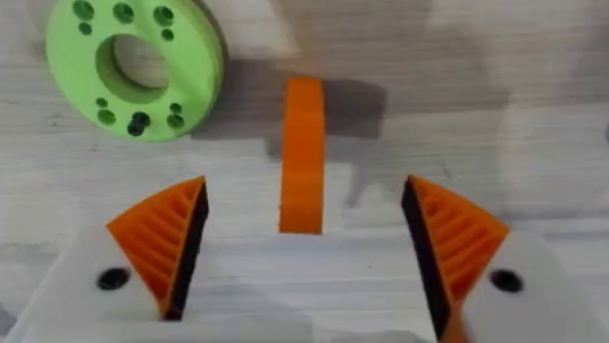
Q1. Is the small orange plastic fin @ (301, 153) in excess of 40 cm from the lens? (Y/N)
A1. N

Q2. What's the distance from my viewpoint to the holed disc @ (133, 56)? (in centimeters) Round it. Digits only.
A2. 23

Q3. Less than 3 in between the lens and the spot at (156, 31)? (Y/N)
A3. N

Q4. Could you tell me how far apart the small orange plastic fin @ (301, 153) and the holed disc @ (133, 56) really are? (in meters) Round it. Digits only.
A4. 0.12

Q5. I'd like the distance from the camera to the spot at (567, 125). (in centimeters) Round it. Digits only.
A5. 25

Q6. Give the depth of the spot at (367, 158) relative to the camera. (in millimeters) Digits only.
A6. 268

